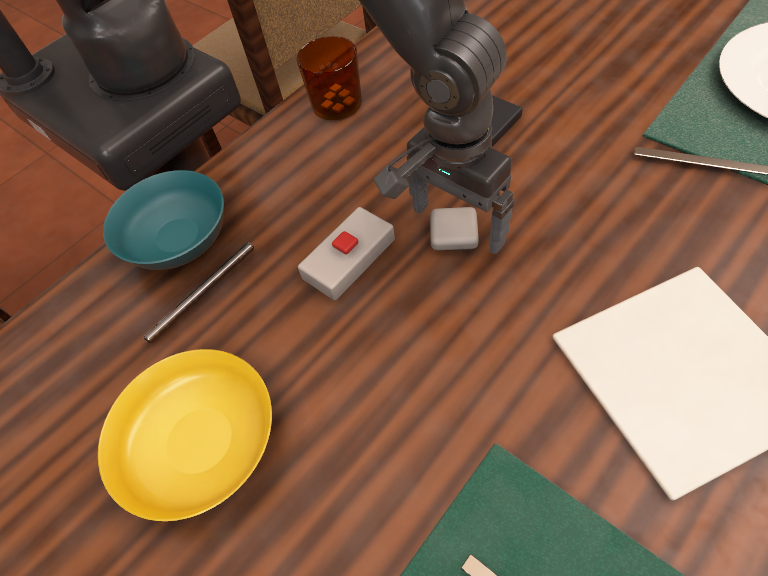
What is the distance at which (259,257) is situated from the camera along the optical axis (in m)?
0.754

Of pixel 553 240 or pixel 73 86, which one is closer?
pixel 553 240

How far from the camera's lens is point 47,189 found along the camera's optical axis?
2005 mm

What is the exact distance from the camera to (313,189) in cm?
81.3

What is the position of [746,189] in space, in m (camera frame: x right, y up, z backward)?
(0.465, 0.126, -0.733)

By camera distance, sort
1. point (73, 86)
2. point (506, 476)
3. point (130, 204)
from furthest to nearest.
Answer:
point (73, 86) > point (130, 204) > point (506, 476)

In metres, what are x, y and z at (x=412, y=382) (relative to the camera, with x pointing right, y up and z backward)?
(0.032, -0.105, -0.633)

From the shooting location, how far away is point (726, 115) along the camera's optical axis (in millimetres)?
801

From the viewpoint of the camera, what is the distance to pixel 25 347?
0.714 meters

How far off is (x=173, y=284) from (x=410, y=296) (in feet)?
1.020

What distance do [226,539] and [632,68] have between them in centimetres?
86.2

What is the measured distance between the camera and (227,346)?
68.4cm

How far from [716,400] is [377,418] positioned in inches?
13.65

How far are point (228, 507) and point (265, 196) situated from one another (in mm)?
425

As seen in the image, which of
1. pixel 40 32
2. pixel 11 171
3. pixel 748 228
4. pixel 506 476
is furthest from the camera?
pixel 40 32

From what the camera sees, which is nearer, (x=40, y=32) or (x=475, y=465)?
(x=475, y=465)

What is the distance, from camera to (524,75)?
904 mm

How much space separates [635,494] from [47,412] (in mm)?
641

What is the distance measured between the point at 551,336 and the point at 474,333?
8.6 cm

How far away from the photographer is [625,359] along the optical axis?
61.3cm

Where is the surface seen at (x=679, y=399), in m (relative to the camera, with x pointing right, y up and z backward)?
(0.302, -0.114, -0.583)

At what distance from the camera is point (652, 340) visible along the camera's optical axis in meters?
0.622

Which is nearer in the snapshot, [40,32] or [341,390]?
[341,390]
